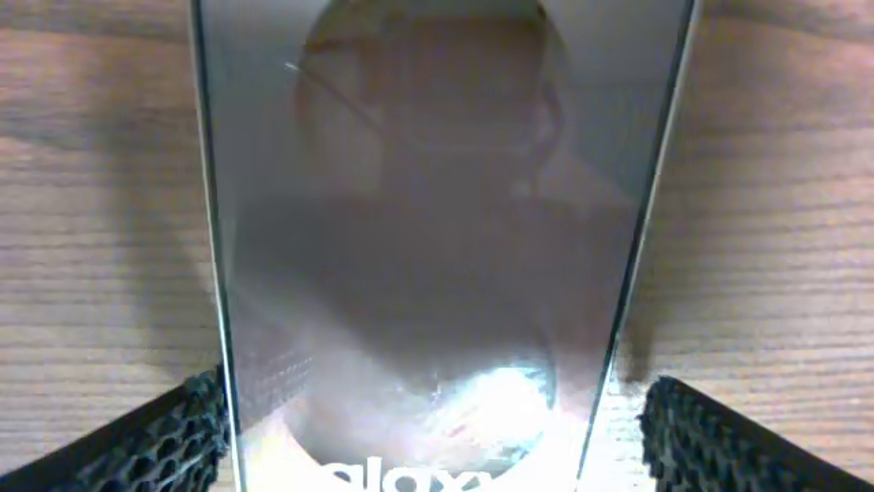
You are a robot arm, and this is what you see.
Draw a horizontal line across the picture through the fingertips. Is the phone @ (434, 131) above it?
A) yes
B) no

A

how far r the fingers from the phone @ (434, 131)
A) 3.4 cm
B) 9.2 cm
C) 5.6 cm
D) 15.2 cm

C

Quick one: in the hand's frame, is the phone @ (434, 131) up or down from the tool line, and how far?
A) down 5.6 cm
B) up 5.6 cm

B

